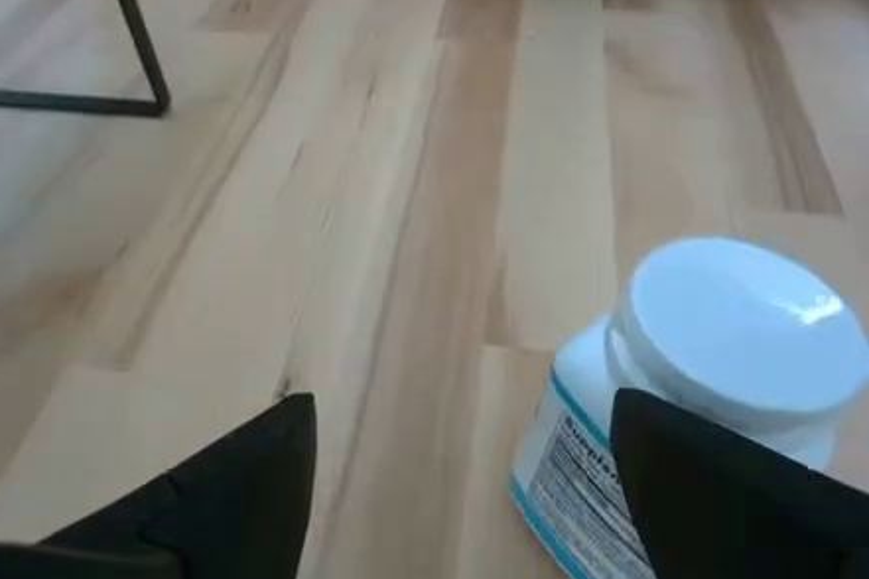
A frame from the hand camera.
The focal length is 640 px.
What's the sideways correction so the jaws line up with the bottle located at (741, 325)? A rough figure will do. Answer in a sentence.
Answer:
The left-right offset of the bottle located at (741, 325) with respect to the end effector is 4cm to the right.
